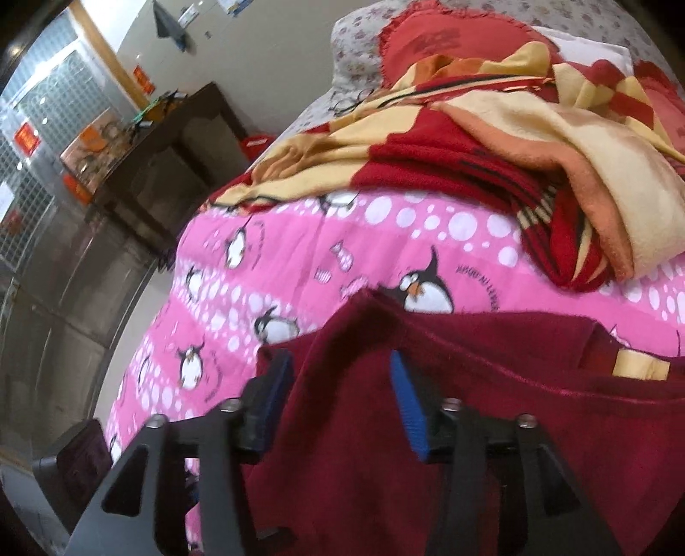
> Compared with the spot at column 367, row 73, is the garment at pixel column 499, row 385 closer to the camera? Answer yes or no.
Yes.
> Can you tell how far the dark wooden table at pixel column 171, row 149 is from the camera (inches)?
Approximately 65.4 inches.
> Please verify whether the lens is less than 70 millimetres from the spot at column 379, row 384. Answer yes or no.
No.
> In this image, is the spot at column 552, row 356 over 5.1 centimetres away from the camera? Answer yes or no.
Yes.
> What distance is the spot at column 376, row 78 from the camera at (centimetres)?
Approximately 53.3 centimetres.
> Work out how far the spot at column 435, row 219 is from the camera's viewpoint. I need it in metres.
Approximately 0.163 metres.
